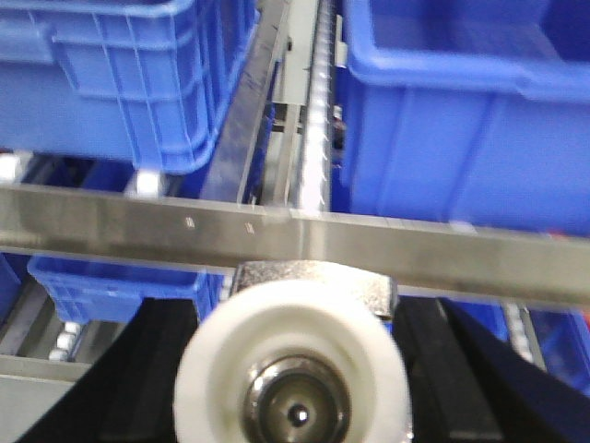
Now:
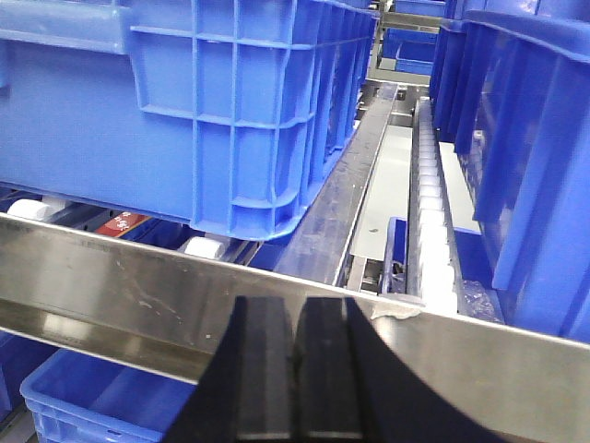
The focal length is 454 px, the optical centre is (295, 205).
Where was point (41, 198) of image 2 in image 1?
[13, 151]
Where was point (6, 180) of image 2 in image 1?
out of view
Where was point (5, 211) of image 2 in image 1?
out of view
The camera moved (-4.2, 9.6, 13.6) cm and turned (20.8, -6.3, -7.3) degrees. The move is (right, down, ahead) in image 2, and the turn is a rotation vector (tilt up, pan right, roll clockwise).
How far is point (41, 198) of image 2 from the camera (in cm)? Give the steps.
In image 1: (13, 151)
Lens distortion: small
Without the rotation = (13, 151) rotated by (-20.8, 6.3, 7.3) degrees = (74, 285)
Parallax in y = 285 - 198 = 87 px
Pixels from centre = 285 - 205 = 80 px
Depth = (focal length × move down - pixels from centre × move ahead) / parallax = (454 × 9.6 - 80 × 13.6) / 87 = (4358.4 - 1088) / 87 = 3270.4 / 87 = 37.6 cm
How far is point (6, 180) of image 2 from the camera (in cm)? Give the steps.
In image 1: out of view, so can't triangulate
Depth ≈ 35.4 cm
